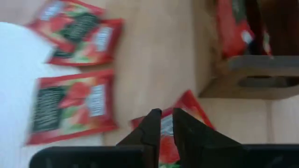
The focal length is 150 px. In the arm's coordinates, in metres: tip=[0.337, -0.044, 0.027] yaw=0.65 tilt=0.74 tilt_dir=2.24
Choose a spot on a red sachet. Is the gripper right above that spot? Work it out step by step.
Red sachet: pixel (189, 105)
Spot straight below the gripper: (163, 117)
Gap right in the picture ≈ 0.023 m
Gap up in the picture ≈ 0.010 m
Picture right, in the arm's axes = (cos(yaw), sin(yaw)) = (cos(0.65), sin(0.65)) = (0.796, 0.605)
Picture up, in the arm's axes = (-sin(yaw), cos(yaw)) = (-0.605, 0.796)
Move = gap right * picture right + gap up * picture up = 0.023 * (0.796, 0.605) + 0.010 * (-0.605, 0.796) = (0.012, 0.022) m
New position = tip + move = (0.337, -0.044) + (0.012, 0.022) = (0.349, -0.022) m
Distance to move = sqrt(0.012^2 + 0.022^2) = 0.025 m
Lined up (within 0.02 m)? 0.025 >= 0.02, so no
